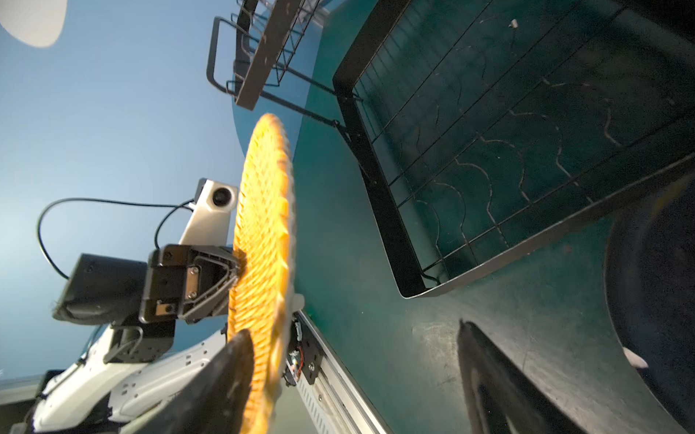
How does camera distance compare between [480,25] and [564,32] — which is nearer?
[564,32]

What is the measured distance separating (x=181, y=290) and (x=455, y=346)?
0.845 feet

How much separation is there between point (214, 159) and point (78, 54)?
0.309m

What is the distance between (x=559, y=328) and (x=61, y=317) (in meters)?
0.468

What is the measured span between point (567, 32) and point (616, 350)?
265 millimetres

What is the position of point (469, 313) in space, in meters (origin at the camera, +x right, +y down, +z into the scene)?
(0.137, 0.101, 0.284)

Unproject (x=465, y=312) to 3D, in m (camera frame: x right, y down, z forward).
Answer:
(0.135, 0.101, 0.288)

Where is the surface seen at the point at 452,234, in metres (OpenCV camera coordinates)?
(0.129, 0.019, 0.302)

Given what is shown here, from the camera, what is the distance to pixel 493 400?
0.216ft

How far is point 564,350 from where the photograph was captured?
0.216 m

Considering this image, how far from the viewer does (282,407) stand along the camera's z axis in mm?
588

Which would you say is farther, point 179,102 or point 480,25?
point 179,102

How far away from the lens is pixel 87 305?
0.257 metres

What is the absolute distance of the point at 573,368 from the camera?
0.692ft

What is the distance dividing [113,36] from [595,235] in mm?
862

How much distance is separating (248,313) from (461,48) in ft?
1.254

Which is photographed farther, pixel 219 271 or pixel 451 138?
pixel 451 138

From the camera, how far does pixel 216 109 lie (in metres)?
0.645

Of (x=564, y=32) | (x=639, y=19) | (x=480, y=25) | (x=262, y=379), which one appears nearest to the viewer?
(x=262, y=379)

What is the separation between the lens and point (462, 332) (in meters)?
0.087

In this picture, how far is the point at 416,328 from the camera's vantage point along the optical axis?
33.8cm

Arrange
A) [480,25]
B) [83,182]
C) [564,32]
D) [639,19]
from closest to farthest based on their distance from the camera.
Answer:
[639,19] < [564,32] < [480,25] < [83,182]

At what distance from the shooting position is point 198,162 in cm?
65.5
